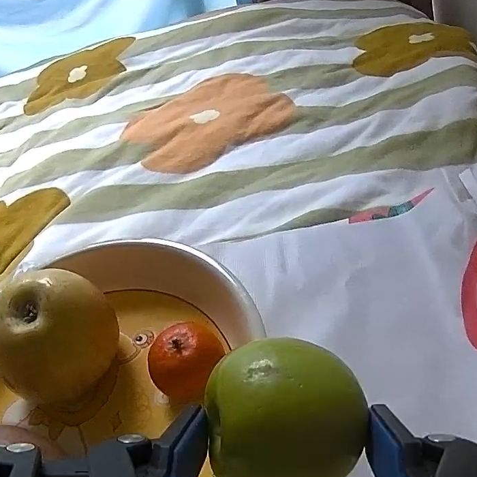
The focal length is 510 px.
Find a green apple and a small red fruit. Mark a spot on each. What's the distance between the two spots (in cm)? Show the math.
Green apple: at (288, 416), depth ≈ 12.0 cm
Small red fruit: at (182, 357), depth ≈ 23.3 cm
Gap across the image ≈ 4.8 cm
Depth gap = 23.3 - 12.0 = 11.3 cm
Distance = sqrt(gap across the image^2 + depth gap^2) = sqrt(4.8^2 + 11.3^2) = 12.3 cm
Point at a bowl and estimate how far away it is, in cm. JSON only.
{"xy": [156, 283], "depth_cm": 29.5}
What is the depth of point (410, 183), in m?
0.596
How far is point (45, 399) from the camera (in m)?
0.239
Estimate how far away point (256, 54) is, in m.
0.903
